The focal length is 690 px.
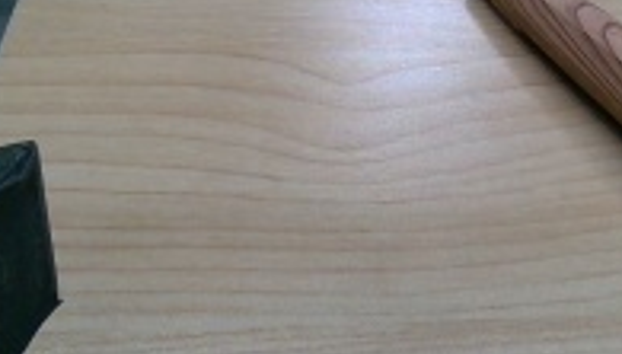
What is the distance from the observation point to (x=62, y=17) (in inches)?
7.68

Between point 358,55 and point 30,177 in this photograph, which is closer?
point 30,177

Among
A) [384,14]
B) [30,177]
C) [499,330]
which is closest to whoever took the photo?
[30,177]

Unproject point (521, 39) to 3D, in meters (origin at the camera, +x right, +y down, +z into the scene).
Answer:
(0.063, -0.041, 0.203)

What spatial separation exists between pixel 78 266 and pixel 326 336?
5.2 cm

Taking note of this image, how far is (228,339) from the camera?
0.431 feet

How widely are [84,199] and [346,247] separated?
0.058m

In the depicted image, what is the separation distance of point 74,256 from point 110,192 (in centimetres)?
1.8

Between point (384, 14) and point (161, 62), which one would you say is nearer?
point (161, 62)

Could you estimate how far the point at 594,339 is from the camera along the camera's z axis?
13.6cm

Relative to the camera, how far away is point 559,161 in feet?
0.557

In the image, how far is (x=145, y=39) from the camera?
0.191 meters

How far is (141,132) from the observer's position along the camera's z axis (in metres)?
0.166

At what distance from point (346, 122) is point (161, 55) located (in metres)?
0.054

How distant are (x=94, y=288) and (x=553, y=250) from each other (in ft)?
0.317

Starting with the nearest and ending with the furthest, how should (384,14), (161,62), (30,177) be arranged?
(30,177) → (161,62) → (384,14)

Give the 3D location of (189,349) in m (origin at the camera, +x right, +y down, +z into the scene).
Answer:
(-0.022, 0.032, 0.130)

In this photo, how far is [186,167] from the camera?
160 mm

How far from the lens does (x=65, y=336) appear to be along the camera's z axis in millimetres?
130

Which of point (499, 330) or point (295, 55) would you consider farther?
point (295, 55)

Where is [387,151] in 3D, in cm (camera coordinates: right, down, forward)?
(1.9, -0.6, 16.8)

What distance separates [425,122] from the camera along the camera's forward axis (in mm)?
175

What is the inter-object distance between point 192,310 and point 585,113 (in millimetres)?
115
